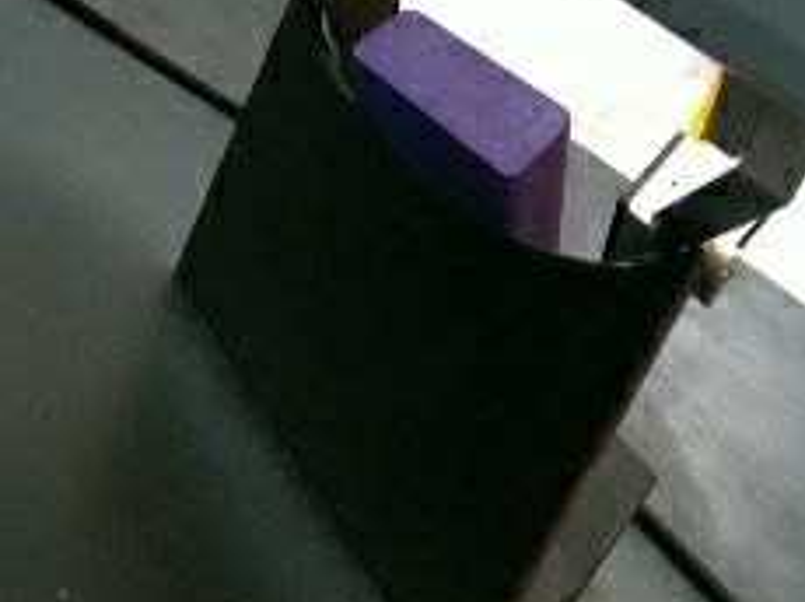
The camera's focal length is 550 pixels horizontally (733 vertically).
Query: Along the viewing direction, how far away is the purple block seen at (484, 134)? Report lengths in cm.
Result: It's roughly 11.3 cm from the lens.
Query: Actual length of the purple block seen at (484, 134), please. Report lengths in cm.
Result: Around 5.5 cm long.
